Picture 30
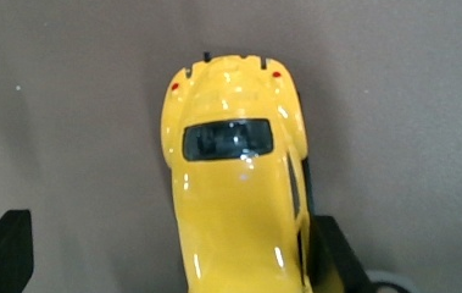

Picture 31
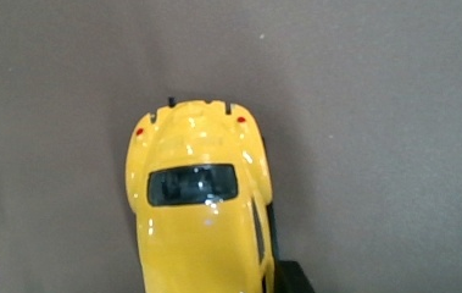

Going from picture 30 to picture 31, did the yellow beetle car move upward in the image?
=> no
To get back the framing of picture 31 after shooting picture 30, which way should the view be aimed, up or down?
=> up
